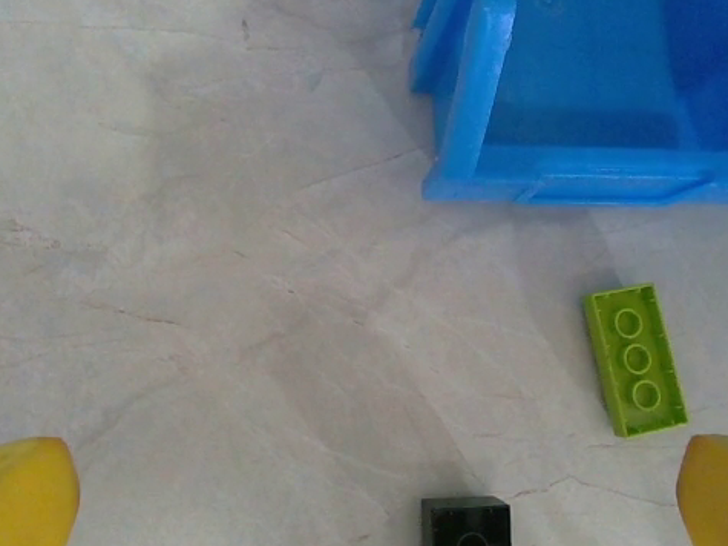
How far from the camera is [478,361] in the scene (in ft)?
0.89

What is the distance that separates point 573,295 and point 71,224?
22.6 cm

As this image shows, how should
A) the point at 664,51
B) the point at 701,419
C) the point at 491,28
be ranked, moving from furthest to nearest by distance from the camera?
1. the point at 664,51
2. the point at 701,419
3. the point at 491,28

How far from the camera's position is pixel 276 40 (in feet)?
0.92

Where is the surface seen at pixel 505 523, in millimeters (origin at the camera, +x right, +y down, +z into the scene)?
(55, 98, 238)

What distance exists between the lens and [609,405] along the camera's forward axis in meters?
0.27

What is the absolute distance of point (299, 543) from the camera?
0.817 ft

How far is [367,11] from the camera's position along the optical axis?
0.29 metres

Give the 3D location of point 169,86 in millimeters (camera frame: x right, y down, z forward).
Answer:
(-88, -85, 270)

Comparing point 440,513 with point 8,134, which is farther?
point 8,134

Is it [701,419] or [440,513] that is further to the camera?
[701,419]

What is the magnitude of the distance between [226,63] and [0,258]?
0.13m

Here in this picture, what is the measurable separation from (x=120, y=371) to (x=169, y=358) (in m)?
0.02

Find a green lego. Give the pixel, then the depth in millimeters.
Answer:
[635, 359], 271 millimeters

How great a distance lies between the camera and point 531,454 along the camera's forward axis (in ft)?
0.87

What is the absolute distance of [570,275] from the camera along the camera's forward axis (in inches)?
11.08

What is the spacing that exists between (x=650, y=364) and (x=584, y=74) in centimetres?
14.5

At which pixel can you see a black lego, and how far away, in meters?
(468, 543), 0.236 meters

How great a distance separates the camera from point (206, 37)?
0.905 ft
